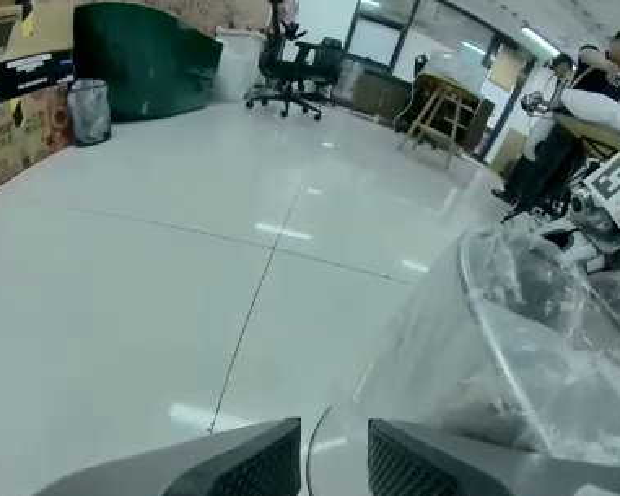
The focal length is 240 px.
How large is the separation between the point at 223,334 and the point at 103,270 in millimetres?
292

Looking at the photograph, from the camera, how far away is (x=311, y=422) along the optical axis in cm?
27.8

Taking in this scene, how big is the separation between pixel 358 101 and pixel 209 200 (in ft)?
12.019

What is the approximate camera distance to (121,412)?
0.233 meters

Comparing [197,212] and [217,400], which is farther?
[197,212]

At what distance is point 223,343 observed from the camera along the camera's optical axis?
35.3 centimetres

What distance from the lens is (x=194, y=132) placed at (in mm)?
1236

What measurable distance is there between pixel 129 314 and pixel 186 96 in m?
1.770

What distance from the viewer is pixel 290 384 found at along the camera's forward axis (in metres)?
0.319

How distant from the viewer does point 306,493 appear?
0.658ft

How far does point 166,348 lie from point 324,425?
0.853 feet

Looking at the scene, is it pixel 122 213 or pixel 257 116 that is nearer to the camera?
pixel 122 213

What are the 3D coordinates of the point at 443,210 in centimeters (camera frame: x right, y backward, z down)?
(64.2, -112.1, -20.4)

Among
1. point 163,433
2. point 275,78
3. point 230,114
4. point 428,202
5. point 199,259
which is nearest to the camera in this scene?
point 163,433

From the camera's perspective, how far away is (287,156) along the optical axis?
3.751 feet

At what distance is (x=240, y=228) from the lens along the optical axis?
23.95 inches

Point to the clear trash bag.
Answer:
(571, 358)

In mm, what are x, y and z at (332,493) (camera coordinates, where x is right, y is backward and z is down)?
(22, -202, 292)
